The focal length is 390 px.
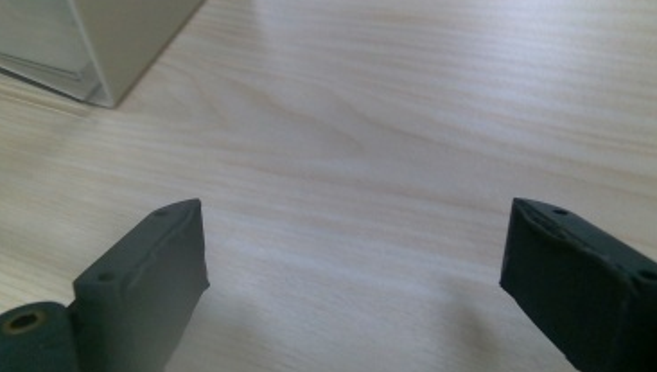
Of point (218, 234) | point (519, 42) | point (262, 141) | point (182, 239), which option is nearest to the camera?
point (182, 239)

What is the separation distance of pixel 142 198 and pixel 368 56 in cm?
11.2

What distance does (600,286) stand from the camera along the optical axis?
6.9 centimetres

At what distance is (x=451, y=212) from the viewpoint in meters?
0.13

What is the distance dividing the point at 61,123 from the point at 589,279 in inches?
7.31

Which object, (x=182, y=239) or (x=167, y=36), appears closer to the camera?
(x=182, y=239)

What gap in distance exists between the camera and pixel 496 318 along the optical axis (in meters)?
0.12

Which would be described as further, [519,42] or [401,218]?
[519,42]

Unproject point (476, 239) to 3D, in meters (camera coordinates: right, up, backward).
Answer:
(0.049, -0.018, -0.129)

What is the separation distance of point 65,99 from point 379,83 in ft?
0.44

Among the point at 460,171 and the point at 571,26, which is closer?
the point at 460,171

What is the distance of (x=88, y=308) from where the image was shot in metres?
0.06

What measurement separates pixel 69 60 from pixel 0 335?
162mm

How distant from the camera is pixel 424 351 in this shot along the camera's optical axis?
11.0 centimetres

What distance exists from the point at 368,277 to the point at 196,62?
0.12 meters

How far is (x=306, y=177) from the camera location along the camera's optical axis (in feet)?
0.47

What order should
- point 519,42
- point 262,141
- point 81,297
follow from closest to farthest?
point 81,297, point 262,141, point 519,42

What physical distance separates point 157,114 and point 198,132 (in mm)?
22

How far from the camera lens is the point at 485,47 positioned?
0.18m

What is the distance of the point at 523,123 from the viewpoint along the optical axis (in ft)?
0.51

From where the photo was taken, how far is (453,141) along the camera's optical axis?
151mm

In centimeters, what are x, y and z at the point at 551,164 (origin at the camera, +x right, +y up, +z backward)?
(8.2, 0.8, -14.4)

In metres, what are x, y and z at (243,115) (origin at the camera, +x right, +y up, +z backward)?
(-0.035, 0.029, -0.159)
